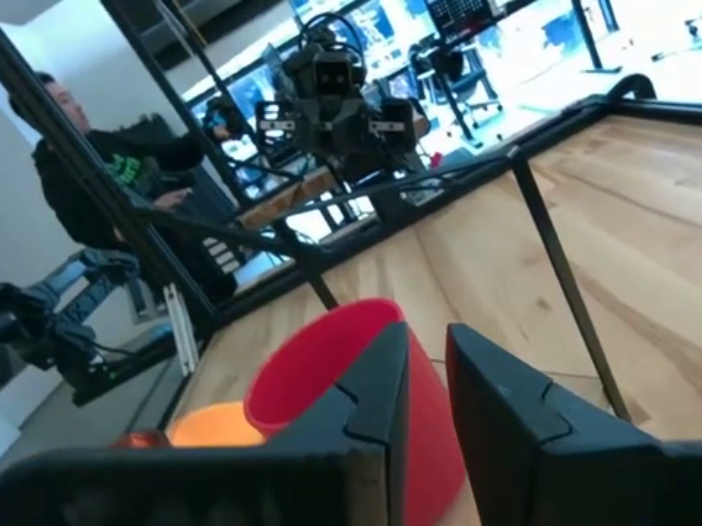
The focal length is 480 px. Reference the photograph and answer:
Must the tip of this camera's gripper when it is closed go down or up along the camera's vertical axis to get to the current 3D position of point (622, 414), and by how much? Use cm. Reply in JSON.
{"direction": "down", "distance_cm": 6.6}

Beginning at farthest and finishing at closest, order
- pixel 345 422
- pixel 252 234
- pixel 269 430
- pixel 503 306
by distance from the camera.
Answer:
1. pixel 252 234
2. pixel 503 306
3. pixel 269 430
4. pixel 345 422

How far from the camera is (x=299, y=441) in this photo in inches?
2.30

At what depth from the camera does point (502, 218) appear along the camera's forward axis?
0.595 metres

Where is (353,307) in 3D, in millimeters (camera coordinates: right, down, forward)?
(2, 24, 259)

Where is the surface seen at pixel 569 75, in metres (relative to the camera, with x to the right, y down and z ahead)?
(2.047, -1.761, 4.270)

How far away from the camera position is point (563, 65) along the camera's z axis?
4252mm

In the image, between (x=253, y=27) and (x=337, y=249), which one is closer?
(x=337, y=249)

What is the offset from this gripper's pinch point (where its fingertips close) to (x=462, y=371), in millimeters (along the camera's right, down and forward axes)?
(2, 3, -17)

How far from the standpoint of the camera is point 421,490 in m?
0.224

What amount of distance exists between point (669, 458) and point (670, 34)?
4.852m

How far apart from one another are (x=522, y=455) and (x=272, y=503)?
0.137 ft

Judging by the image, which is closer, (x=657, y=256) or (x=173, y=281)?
(x=657, y=256)

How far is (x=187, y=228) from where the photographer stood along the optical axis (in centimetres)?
76.4

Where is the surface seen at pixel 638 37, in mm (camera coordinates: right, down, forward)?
(2515, -1981, 3925)

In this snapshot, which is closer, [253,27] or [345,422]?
[345,422]

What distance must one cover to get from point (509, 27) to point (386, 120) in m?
4.338

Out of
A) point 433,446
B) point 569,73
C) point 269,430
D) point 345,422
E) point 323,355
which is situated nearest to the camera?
point 345,422

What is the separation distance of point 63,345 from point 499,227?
2.390 ft

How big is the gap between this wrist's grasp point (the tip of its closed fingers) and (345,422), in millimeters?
50

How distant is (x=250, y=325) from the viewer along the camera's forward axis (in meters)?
0.758

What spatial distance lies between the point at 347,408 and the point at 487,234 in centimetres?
53.8

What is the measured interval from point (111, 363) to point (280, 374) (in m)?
0.750

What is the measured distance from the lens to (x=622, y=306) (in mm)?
341

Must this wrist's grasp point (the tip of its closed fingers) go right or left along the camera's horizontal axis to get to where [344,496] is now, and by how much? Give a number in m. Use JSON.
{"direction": "left", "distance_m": 0.021}

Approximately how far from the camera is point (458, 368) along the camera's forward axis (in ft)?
0.310

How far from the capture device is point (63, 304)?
2.635 ft
